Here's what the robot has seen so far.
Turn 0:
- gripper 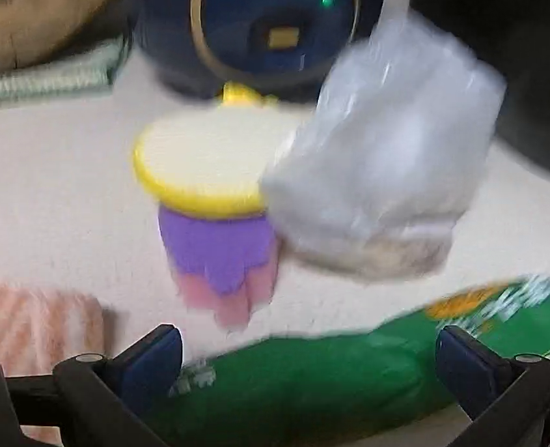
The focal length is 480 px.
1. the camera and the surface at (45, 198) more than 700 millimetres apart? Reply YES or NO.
NO
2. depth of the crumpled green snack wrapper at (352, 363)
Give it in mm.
about 177 millimetres
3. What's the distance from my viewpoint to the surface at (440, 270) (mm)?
about 246 millimetres
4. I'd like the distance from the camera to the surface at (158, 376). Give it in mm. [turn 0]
about 118 millimetres
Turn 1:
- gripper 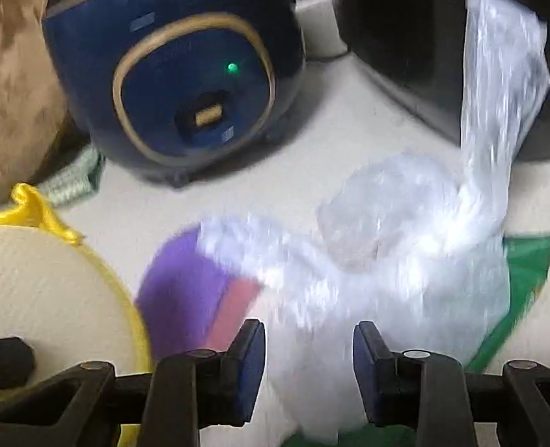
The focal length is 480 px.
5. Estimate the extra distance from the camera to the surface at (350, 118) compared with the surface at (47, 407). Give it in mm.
about 342 millimetres
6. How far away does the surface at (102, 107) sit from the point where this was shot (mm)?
about 350 millimetres
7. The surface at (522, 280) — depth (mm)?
about 229 millimetres
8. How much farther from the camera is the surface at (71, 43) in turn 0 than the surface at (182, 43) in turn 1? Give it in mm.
160 millimetres
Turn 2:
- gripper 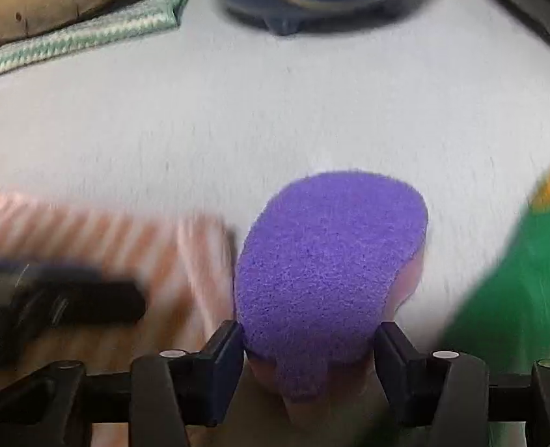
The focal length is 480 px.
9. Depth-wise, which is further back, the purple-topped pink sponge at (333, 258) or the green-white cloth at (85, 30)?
the green-white cloth
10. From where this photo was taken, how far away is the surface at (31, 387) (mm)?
about 82 millimetres
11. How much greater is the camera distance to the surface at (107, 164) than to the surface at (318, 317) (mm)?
about 162 millimetres
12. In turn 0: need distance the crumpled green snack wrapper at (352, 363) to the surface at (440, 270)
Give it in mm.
about 94 millimetres
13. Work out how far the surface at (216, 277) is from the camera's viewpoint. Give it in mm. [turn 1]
about 276 millimetres
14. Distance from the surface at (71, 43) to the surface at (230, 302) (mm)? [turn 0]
about 407 millimetres
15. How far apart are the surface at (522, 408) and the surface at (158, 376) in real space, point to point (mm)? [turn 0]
about 86 millimetres
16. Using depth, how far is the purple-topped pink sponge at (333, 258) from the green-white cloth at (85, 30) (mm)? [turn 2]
about 400 millimetres
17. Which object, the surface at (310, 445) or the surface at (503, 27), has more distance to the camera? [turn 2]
the surface at (503, 27)
